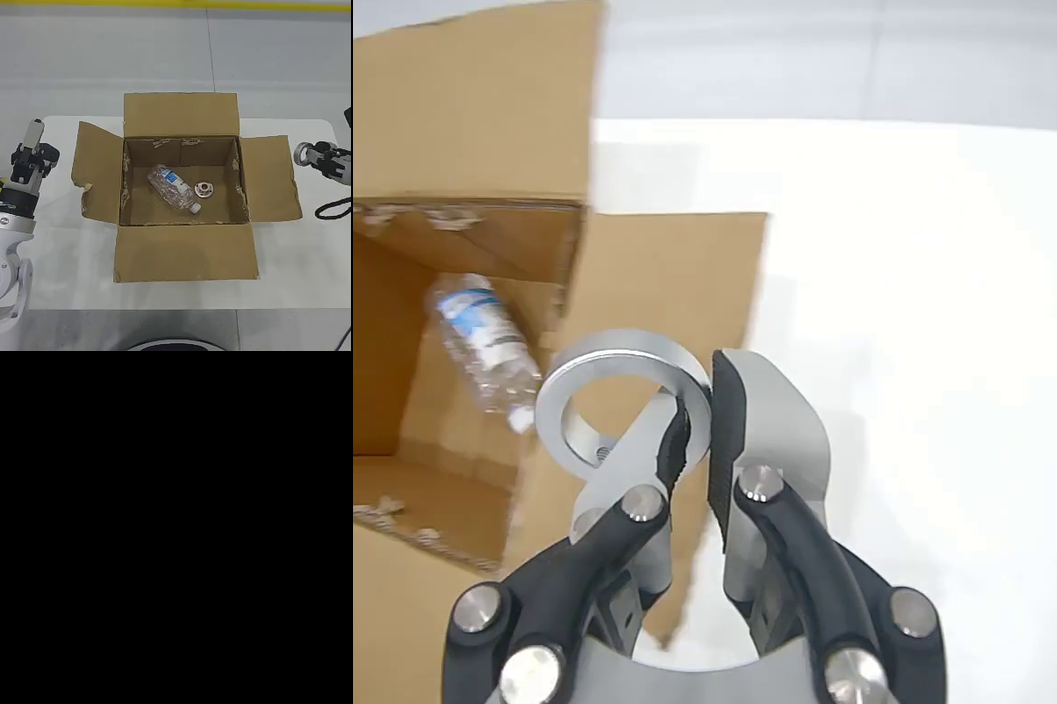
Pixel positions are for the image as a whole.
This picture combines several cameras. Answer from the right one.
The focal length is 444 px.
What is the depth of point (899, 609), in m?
0.070
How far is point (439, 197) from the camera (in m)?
0.308
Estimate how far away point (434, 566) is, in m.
0.266
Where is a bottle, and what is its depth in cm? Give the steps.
Location: (481, 340)
Edges: (461, 370), (521, 335)
Size in pixels = sqrt((521 - 461)^2 + (370 - 335)^2) = 69 px
Actual size ≈ 7.0 cm
Distance from the camera = focal length * actual size / size in pixels = 444 * 7.0 / 69 = 45.0 cm
